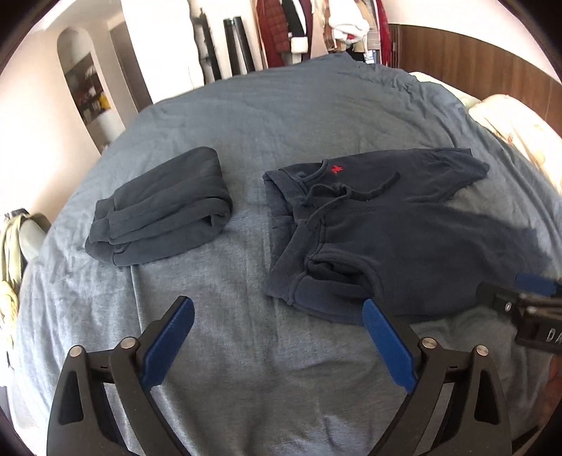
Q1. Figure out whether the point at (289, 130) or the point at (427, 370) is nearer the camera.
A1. The closer one is the point at (427, 370).

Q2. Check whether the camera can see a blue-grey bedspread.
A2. Yes

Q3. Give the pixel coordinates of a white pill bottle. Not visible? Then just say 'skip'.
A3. skip

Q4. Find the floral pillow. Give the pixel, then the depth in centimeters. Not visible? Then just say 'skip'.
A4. skip

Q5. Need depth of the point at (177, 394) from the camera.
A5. Roughly 14.9 centimetres.

